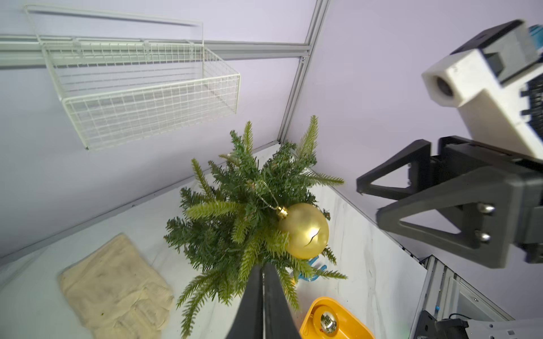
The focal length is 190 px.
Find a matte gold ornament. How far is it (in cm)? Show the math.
Pixel: (304, 230)
Endpoints: (288, 237), (327, 223)
Apparent size = √((327 − 288)² + (237 − 223)²) = 41 px
True size ≈ 4.6 cm
Depth = focal length × true size / apparent size = 190 × 4.6 / 41 = 21.3 cm
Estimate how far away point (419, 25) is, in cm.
49.9
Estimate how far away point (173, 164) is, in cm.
61.2
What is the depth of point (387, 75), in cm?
58.2
